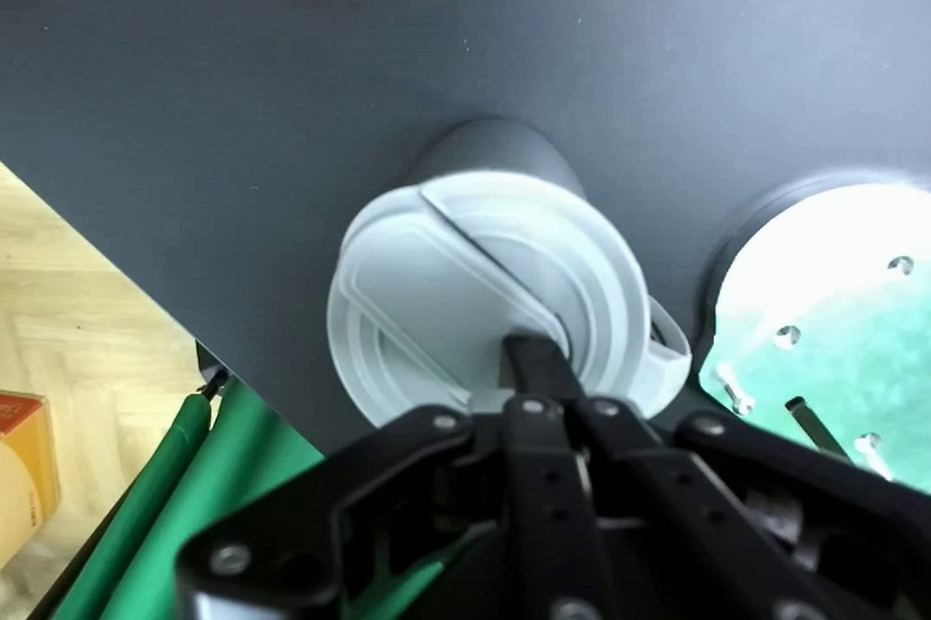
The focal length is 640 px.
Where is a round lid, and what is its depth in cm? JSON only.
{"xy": [482, 258], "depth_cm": 16.6}
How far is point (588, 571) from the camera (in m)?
0.075
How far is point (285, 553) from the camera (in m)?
0.087
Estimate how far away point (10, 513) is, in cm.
134.9
